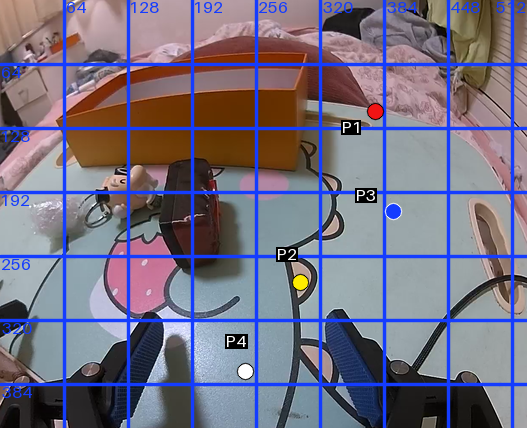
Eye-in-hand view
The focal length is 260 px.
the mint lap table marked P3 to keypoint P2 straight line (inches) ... 3.5
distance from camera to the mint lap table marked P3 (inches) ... 6.6
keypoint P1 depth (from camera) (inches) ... 11.1
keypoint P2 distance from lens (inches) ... 5.3
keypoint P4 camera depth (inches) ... 4.1
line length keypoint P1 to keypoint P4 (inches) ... 11.9
